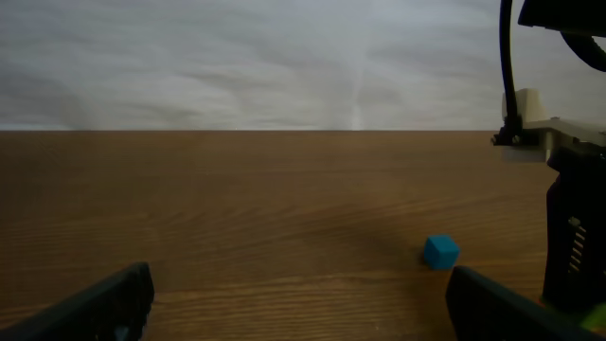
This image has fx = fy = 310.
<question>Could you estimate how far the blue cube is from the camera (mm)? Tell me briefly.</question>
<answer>Somewhere near 333 mm.</answer>
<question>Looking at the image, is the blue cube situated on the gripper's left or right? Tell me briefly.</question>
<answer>Right, judging by the image.</answer>
